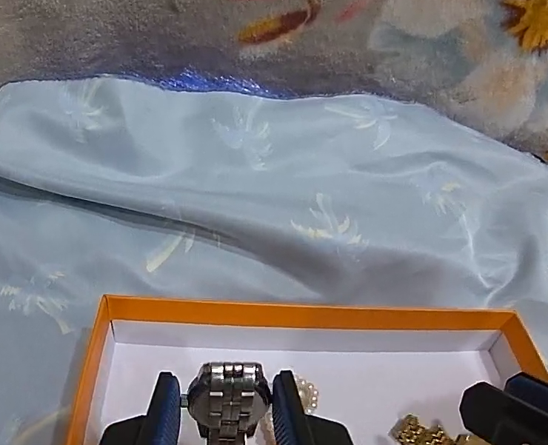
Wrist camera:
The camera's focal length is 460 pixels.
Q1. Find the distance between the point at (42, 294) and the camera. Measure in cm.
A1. Roughly 21.3 cm.

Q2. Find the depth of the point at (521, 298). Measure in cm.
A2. Roughly 24.9 cm.

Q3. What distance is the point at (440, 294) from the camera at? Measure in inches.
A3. Roughly 9.8 in.

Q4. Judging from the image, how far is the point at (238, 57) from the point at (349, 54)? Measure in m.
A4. Roughly 0.079 m.

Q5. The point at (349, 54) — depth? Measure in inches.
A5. Roughly 12.2 in.

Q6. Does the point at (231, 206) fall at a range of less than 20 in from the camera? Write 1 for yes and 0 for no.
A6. 1

